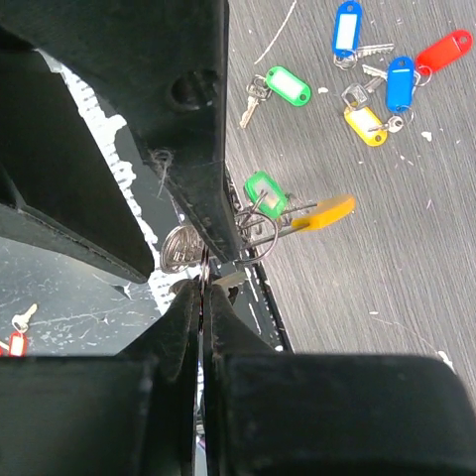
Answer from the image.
- A curtain drawn sideways across the camera's view hides the green-tagged key located at x=283, y=81 sooner than the yellow tag located at x=362, y=119. Was it drawn from the right or left?
= left
- Is it wrong to say that the yellow tag located at x=362, y=119 sits right of the small metal key located at x=258, y=91 from the camera's point of view?
= no
